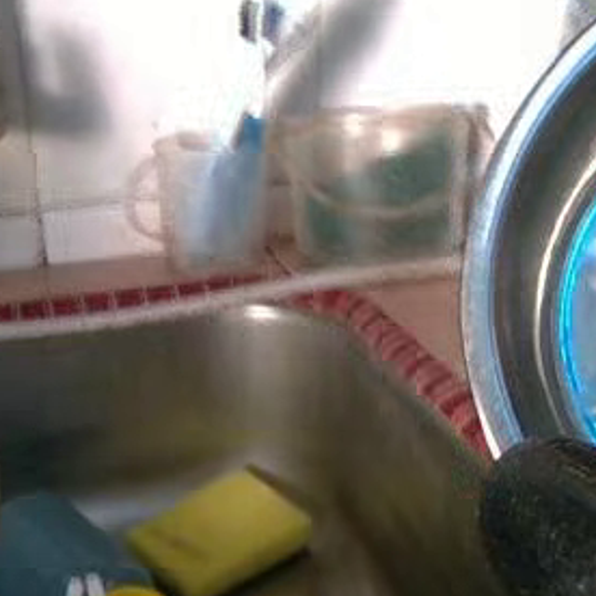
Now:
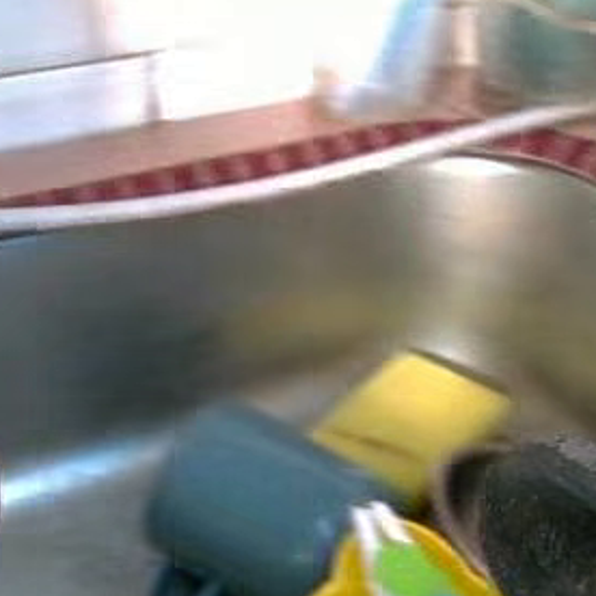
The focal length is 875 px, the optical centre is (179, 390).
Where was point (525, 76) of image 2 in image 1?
[319, 246]
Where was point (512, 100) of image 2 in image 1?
[314, 262]
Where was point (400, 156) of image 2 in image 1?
[212, 305]
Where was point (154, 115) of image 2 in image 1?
[42, 259]
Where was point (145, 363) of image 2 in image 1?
[1, 458]
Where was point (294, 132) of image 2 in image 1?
[143, 280]
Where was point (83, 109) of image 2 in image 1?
out of view
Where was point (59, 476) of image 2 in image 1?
out of view
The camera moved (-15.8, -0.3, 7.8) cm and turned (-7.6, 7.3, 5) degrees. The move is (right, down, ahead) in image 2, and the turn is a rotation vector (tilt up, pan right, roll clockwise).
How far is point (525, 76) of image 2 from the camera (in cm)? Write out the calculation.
In image 1: (319, 246)
Lens distortion: small
Without the rotation = (319, 246) rotated by (7.6, -7.3, -5) degrees = (191, 119)
Parallax in x = 191 − 525 = -334 px
Pixels from centre = 191 − 179 = 12 px
Depth = (focal length × move right − pixels from centre × move ahead) / parallax = (875 × (-15.8) − 12 × 7.8) / (-334) = (-13825 − 93.6) / (-334) = -13918.6 / (-334) = 41.7 cm
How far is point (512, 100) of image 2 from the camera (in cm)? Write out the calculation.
In image 1: (314, 262)
Lens distortion: small
Without the rotation = (314, 262) rotated by (7.6, -7.3, -5) degrees = (187, 136)
Parallax in x = 187 − 512 = -325 px
Pixels from centre = 187 − 179 = 8 px
Depth = (focal length × move right − pixels from centre × move ahead) / parallax = (875 × (-15.8) − 8 × 7.8) / (-325) = (-13825 − 62.4) / (-325) = -13887.4 / (-325) = 42.7 cm
